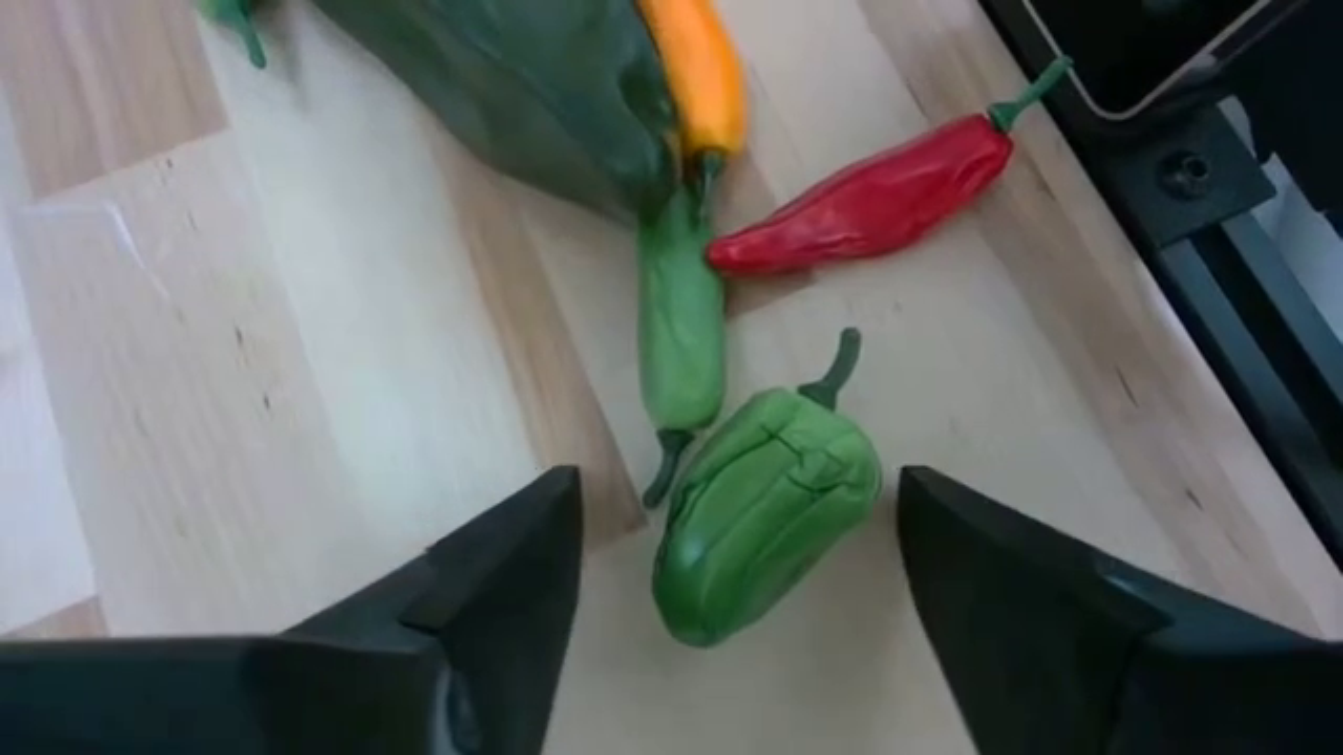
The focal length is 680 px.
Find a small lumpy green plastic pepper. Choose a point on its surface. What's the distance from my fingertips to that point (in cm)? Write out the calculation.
Where the fingertips would meet: at (740, 503), depth ≈ 11.0 cm
Small lumpy green plastic pepper: at (760, 514), depth ≈ 9.3 cm
Ahead = object depth − fingertip depth = 9.3 − 11.0 = -1.7 cm
Right of the fingertips ≈ 0.1 cm
Down from the fingertips ≈ -0.1 cm
Total distance = √(ahead² + right² + down²) = √((-1.7)² + 0.1² + (-0.1)²) = 1.7 cm
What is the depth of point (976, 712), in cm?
8.4
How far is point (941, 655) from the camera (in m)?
0.092
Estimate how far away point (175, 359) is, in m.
0.119
